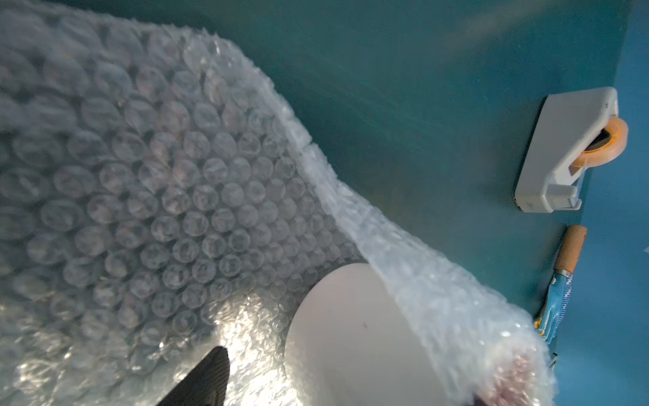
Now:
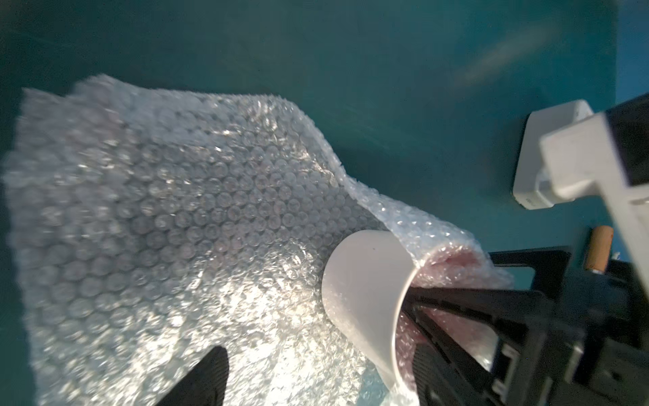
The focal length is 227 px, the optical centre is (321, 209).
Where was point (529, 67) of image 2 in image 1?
[556, 34]
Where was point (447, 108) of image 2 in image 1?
[466, 82]
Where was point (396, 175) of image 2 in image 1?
[396, 179]
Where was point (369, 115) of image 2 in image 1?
[367, 85]
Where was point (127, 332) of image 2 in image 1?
out of view
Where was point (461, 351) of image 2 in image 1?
out of view
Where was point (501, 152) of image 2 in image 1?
[511, 144]
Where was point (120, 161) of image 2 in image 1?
out of view
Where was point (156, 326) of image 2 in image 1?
out of view
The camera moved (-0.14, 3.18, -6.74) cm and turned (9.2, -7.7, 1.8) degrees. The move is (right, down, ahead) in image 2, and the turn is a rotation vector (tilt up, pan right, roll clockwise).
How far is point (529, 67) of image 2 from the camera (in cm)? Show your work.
Match in image 1: (556, 34)
Lens distortion: small, but non-square pixels can throw off triangulation
Depth by eye ≈ 28.6 cm
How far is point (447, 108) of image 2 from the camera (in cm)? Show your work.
Match in image 1: (466, 82)
Lens distortion: small, but non-square pixels can throw off triangulation
Depth by eye ≈ 22.9 cm
